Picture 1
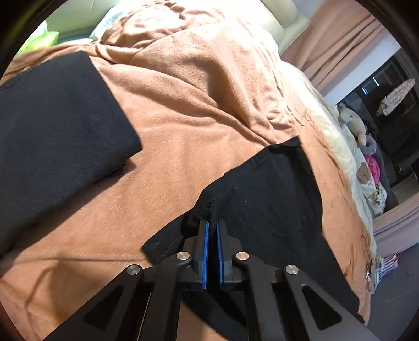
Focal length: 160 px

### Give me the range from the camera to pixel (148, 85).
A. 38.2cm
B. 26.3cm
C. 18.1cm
C.

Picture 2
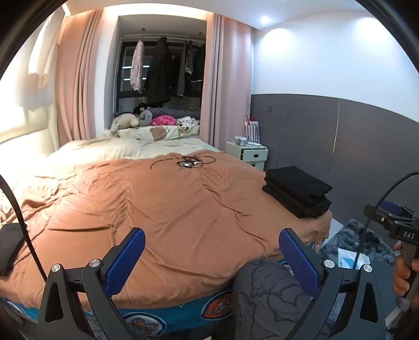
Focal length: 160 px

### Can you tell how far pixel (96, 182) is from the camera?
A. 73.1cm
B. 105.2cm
A.

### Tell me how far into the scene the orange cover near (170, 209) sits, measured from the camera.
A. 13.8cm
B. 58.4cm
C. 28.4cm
B.

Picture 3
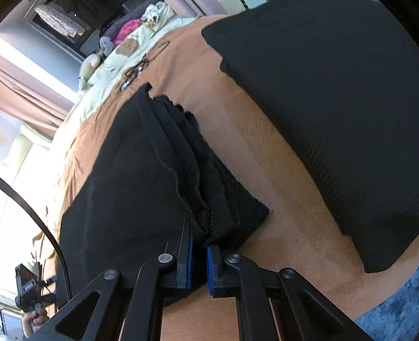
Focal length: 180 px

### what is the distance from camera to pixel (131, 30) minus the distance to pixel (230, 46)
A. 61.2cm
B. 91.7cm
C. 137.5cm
B.

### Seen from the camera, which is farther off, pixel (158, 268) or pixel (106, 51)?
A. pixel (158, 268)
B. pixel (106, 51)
B.

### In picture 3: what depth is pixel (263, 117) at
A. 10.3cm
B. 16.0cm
B.

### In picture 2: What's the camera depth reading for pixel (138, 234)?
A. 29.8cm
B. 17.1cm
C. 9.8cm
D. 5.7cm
C.

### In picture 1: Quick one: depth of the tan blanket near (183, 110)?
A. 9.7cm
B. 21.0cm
B.

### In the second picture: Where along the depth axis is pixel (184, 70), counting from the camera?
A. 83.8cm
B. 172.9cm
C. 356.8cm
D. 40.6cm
B.

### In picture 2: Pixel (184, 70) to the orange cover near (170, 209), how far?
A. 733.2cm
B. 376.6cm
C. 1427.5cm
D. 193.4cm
D.

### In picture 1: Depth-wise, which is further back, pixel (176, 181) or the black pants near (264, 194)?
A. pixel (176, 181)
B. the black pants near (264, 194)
B.

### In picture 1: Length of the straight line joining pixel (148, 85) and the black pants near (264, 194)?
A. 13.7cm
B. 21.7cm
B.

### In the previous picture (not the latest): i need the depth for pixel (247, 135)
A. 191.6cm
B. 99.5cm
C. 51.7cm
A.

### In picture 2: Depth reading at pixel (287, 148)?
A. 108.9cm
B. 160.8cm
B.

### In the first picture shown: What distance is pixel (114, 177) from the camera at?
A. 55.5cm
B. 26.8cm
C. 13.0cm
C.

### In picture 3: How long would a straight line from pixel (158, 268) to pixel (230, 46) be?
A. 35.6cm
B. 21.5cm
B.

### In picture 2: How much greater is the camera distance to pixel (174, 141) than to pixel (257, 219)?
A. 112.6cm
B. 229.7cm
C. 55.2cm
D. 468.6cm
A.

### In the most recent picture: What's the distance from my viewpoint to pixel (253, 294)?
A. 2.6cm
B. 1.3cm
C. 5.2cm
C.

